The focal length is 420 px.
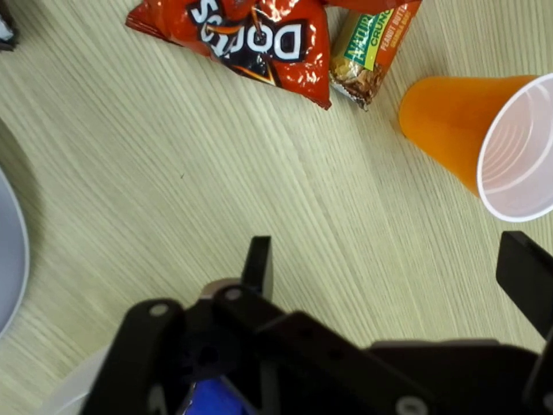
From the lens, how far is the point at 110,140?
291 millimetres

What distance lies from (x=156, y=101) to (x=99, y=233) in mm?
105

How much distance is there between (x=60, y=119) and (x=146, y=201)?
76 millimetres

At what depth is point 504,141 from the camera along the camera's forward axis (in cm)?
28.9

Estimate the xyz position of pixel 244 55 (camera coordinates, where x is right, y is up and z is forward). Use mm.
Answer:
(-18, 88, 243)

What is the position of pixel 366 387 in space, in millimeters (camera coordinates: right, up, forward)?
(16, -31, 72)

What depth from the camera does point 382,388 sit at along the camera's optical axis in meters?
0.072

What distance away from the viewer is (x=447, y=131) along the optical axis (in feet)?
0.886

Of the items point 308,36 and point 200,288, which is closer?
point 308,36

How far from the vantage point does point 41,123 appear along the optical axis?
27.6 centimetres

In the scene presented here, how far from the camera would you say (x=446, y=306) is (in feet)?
1.485

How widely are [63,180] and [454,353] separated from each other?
27.8 centimetres

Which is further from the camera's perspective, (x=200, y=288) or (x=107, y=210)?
(x=200, y=288)

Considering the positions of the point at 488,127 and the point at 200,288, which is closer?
the point at 488,127

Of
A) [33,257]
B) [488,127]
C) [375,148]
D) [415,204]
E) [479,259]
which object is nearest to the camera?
[488,127]

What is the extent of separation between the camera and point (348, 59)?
286mm

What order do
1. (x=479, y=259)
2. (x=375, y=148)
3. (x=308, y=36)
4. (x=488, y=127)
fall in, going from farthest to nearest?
1. (x=479, y=259)
2. (x=375, y=148)
3. (x=308, y=36)
4. (x=488, y=127)

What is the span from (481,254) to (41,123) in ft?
1.353

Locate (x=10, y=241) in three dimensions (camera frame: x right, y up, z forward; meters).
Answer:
(-0.175, -0.022, 0.291)

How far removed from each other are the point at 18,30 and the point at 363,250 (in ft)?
0.990

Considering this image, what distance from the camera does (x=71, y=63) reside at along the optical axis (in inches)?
10.52

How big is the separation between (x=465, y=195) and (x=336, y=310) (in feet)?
0.551

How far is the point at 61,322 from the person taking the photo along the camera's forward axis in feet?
1.098
